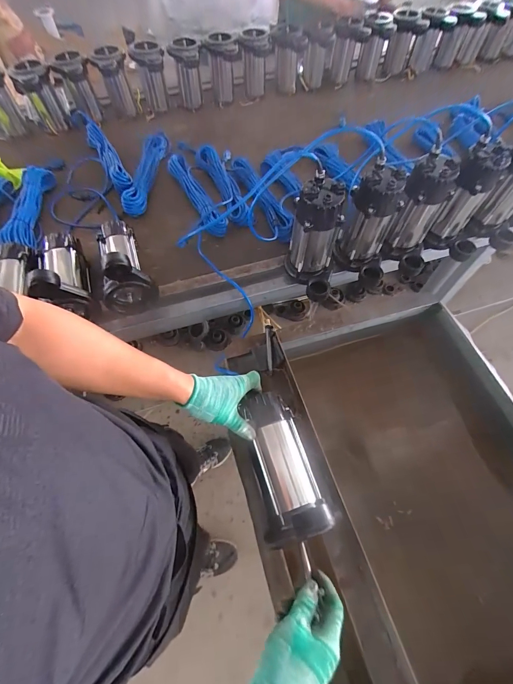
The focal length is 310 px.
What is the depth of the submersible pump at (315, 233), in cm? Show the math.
Edge pixels: (331, 178), (310, 299)
Actual size ≈ 27.4 cm
Size in the image = √((331 - 310)² + (299 - 178)²) = 123 px
Distance = focal length · actual size / size in the image = 310 · 27.4 / 123 = 69.1 cm
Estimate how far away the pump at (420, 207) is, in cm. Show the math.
Edge pixels: (449, 157), (400, 274)
Actual size ≈ 29.6 cm
Size in the image = √((449 - 400)² + (274 - 157)²) = 127 px
Distance = focal length · actual size / size in the image = 310 · 29.6 / 127 = 72.3 cm
